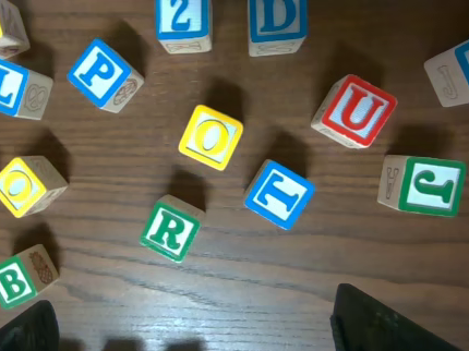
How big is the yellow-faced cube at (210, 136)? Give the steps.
True span: about 3.0 cm
Opposite edges: (188, 126), (235, 148)
Apparent span = sqrt((235 - 188)^2 + (148 - 126)^2) = 52 px
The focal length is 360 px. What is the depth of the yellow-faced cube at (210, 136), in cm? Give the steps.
Distance from the camera = focal length * true span / apparent span = 360 * 3.0 / 52 = 20.8 cm
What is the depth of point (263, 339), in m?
0.245
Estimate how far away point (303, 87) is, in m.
0.220
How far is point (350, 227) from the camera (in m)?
0.226
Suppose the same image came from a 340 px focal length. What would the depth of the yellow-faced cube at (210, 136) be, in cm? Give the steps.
Distance from the camera = focal length * true span / apparent span = 340 * 3.0 / 52 = 19.6 cm
